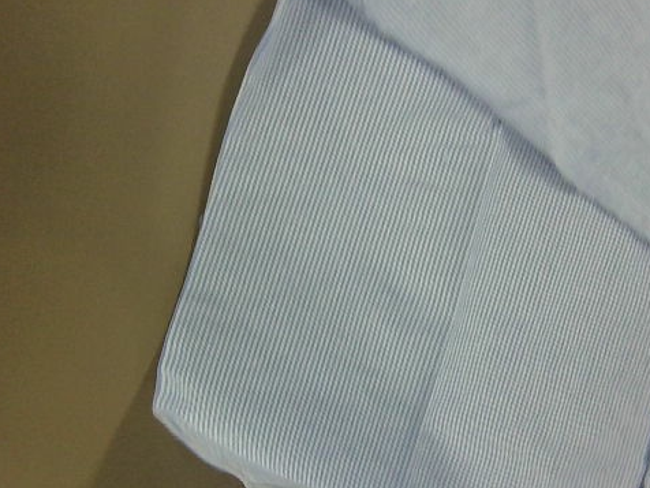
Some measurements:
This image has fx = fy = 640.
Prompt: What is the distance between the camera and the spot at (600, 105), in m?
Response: Looks like 0.319 metres.

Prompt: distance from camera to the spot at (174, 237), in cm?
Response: 28.5 centimetres.

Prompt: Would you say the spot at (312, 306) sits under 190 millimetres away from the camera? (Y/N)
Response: N

